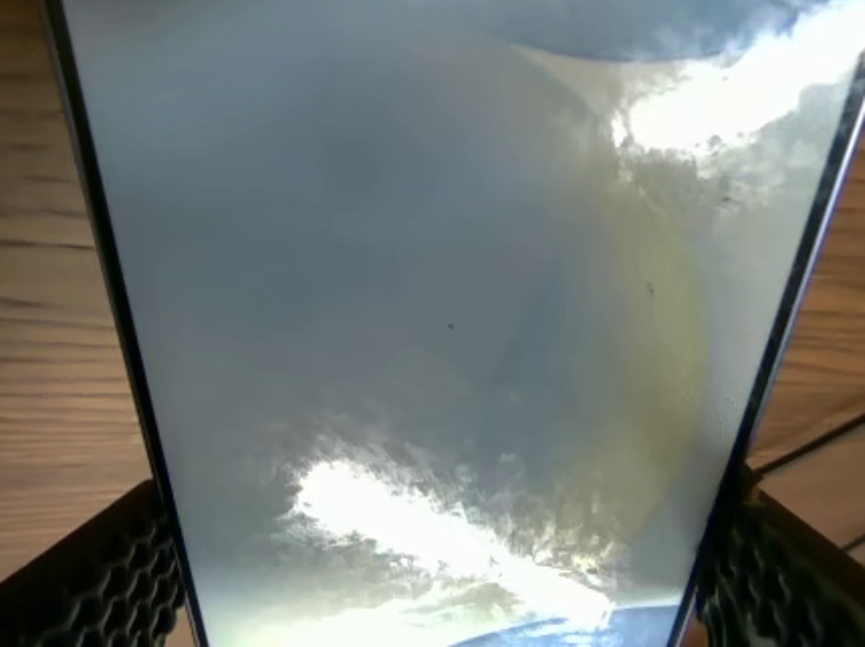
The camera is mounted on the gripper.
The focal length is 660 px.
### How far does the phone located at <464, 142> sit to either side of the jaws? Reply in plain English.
Just about 0.006 m right.

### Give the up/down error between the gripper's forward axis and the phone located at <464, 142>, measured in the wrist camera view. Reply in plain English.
Looks like 0.057 m up.

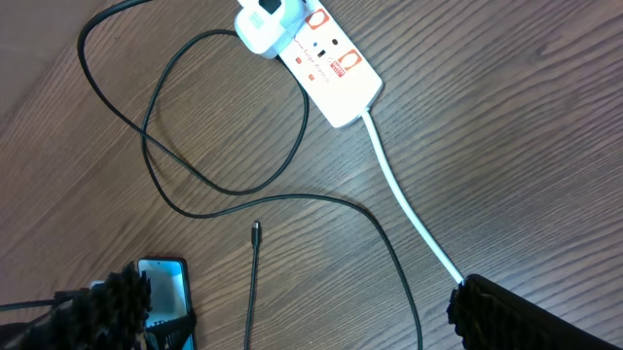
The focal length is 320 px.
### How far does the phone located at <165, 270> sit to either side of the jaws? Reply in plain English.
Just about 0.191 m left.

